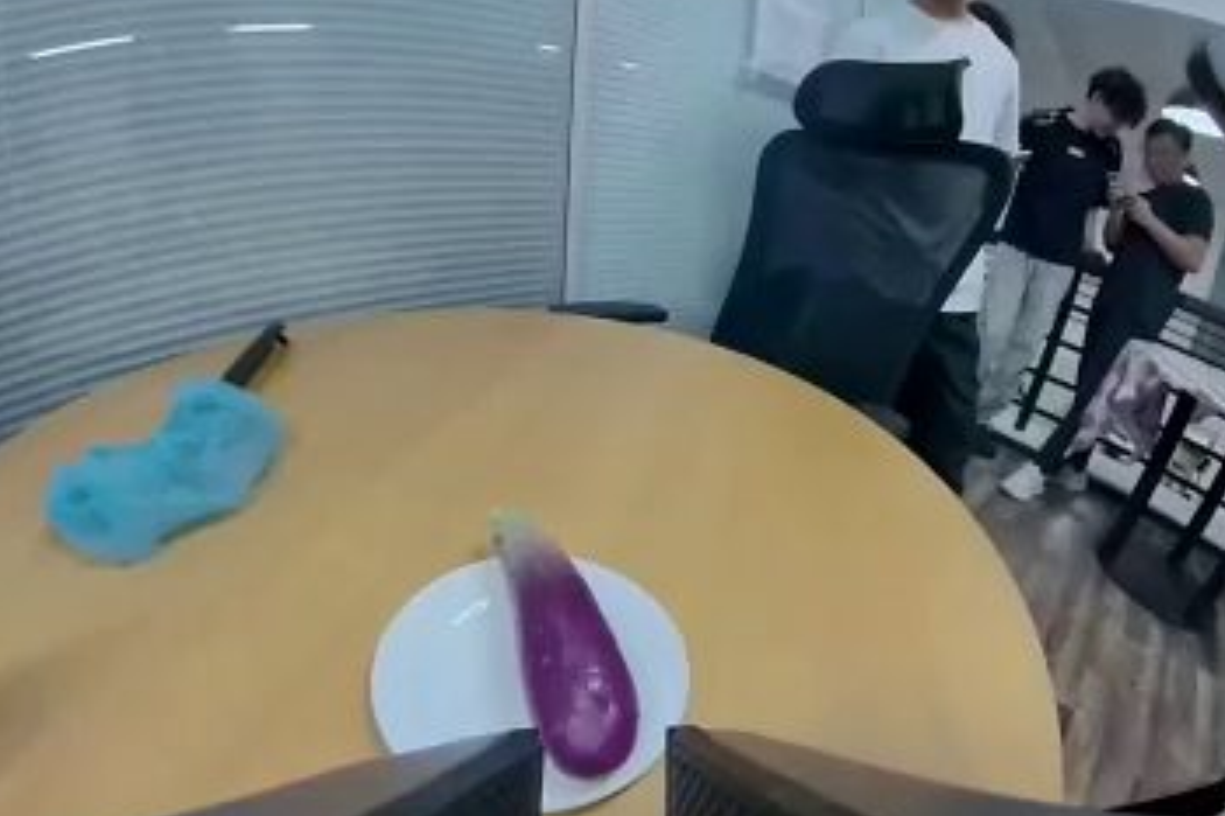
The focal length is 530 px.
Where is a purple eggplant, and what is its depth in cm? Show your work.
Pixel: (572, 656)
Edge pixels: (518, 663), (611, 632)
Size in the image = √((611 - 518)² + (663 - 632)²) = 98 px
Actual size ≈ 4.1 cm
Distance from the camera = focal length · actual size / size in the image = 530 · 4.1 / 98 = 22.2 cm
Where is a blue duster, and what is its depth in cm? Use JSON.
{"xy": [162, 471], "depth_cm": 32.3}
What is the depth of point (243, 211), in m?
0.63
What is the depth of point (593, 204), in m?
1.01
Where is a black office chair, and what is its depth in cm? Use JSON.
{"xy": [862, 253], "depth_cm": 80.3}
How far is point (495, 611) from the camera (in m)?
0.28
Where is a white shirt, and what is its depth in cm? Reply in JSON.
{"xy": [929, 29], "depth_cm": 80.7}
